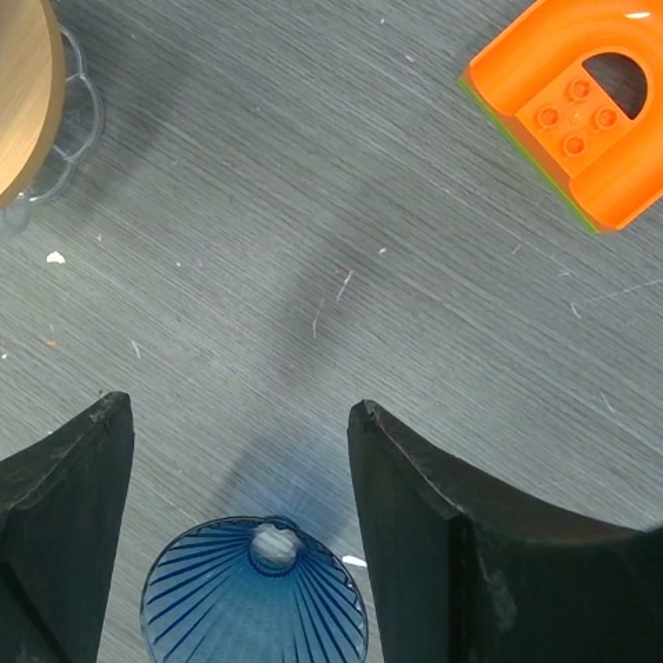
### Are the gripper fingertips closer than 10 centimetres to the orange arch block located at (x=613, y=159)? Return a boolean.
False

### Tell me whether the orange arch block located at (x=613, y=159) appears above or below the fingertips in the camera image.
Above

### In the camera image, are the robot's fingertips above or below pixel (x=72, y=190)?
Below

